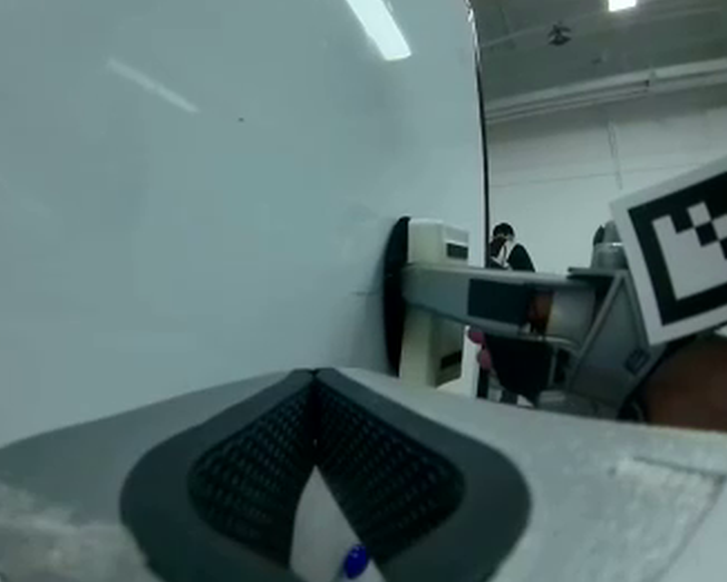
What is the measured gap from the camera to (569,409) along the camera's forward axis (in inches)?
6.61

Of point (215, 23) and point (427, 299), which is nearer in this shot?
point (215, 23)

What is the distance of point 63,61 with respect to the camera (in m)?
0.055

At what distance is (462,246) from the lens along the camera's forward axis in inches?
9.74

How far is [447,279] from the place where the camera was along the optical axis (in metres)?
0.197

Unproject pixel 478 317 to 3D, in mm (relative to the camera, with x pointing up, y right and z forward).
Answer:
(-16, 61, 187)

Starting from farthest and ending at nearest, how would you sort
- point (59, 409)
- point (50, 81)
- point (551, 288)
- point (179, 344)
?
point (551, 288) > point (179, 344) > point (59, 409) > point (50, 81)

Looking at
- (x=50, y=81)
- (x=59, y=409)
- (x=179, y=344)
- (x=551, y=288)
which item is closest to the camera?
(x=50, y=81)

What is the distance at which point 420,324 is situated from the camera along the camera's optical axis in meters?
0.226

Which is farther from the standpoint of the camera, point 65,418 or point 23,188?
point 65,418

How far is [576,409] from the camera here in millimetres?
164

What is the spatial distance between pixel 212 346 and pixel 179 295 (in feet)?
0.085

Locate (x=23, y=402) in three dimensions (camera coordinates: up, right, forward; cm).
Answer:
(-3.8, -8.8, 6.6)

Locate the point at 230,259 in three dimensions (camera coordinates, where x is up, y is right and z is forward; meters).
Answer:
(0.011, -0.051, 0.124)

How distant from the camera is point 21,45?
0.044 metres

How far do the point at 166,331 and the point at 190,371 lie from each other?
19mm

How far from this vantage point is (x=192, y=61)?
3.62 inches

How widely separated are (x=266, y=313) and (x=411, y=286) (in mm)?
97

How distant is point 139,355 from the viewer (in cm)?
9.6

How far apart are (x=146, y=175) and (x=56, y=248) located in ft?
0.118

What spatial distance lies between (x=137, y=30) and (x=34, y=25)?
0.113 feet

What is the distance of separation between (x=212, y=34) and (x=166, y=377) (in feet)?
0.434

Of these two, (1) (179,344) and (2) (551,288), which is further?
(2) (551,288)
